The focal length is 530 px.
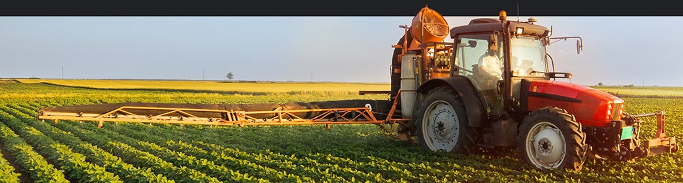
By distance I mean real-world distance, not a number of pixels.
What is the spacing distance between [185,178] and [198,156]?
2152 mm

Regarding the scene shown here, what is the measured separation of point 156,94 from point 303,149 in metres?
32.2

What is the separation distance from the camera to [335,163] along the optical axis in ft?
27.6

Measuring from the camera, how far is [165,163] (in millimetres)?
8242

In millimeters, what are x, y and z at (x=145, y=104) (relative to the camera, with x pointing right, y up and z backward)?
(-3222, -209, -8781)

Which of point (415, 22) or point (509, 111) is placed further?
point (415, 22)

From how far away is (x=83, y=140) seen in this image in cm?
1238

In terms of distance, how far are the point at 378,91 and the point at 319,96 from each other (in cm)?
2656

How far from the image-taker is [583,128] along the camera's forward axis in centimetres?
750

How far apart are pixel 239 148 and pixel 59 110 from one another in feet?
11.2

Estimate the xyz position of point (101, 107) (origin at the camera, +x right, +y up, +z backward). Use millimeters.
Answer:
(-3750, -250, -8344)

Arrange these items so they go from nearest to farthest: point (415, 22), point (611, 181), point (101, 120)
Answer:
1. point (611, 181)
2. point (101, 120)
3. point (415, 22)

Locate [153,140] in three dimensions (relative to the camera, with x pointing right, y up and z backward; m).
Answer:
(-4.22, -1.11, -11.95)

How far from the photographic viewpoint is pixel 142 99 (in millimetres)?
33594

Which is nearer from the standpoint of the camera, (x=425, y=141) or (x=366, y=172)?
(x=366, y=172)

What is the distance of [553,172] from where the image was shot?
23.5 feet

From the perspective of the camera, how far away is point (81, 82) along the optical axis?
193 ft

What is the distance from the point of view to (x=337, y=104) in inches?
428

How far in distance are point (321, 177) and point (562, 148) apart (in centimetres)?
326

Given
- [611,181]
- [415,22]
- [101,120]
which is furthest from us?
[415,22]

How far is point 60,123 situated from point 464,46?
12655 mm

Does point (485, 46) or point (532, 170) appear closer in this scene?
point (532, 170)

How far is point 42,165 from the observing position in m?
8.52
